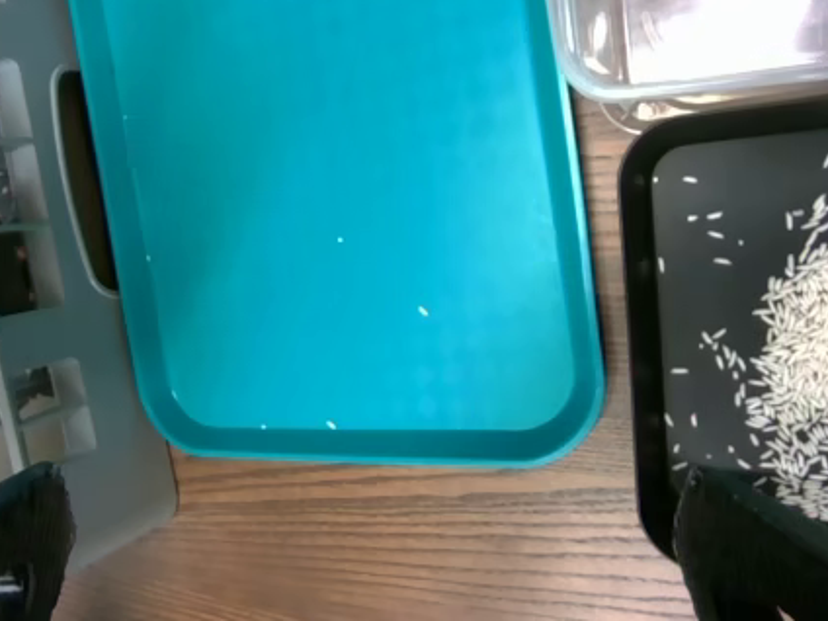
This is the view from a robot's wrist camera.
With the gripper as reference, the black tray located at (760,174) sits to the right.
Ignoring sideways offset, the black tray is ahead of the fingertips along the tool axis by eighteen centimetres.
